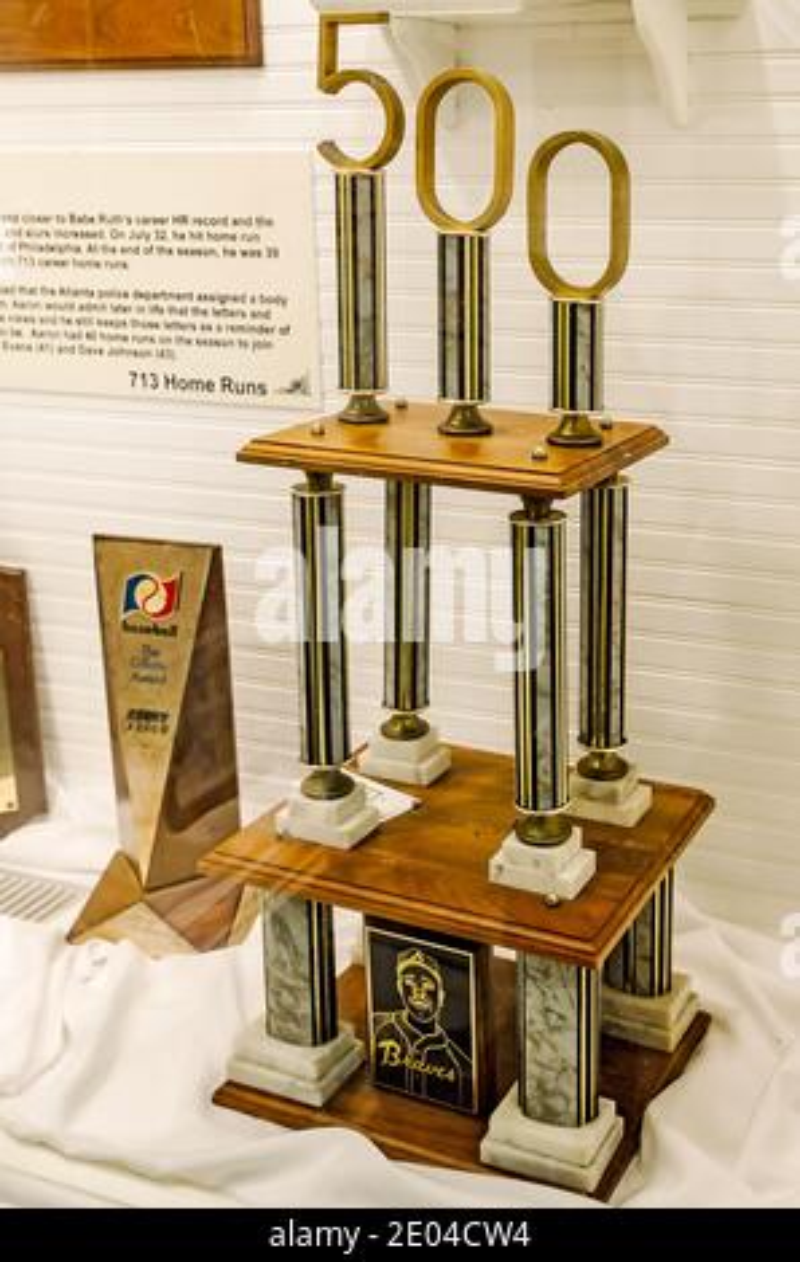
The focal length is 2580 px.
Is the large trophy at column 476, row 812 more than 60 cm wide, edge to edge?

No.

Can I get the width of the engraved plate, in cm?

8 cm.

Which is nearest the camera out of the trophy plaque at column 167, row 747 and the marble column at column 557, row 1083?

The marble column.

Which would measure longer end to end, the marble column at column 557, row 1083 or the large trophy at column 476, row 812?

The large trophy.

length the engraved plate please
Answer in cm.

12 cm.

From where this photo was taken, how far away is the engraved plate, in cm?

172 cm.

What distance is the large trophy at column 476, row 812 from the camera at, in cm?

178 cm.

